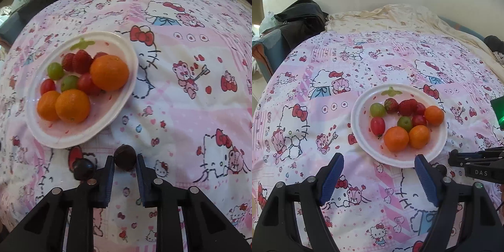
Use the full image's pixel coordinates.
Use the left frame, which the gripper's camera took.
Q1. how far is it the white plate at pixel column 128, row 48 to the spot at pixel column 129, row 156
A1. 0.134 meters

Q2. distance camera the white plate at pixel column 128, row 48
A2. 0.135 meters

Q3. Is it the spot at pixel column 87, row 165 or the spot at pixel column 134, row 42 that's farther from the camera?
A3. the spot at pixel column 134, row 42

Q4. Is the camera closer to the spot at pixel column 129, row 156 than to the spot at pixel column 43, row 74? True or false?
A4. true

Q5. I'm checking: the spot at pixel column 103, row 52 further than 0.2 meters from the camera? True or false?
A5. false

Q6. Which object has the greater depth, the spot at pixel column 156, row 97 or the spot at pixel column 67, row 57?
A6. the spot at pixel column 67, row 57

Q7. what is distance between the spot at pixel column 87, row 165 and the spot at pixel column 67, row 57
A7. 0.164 meters

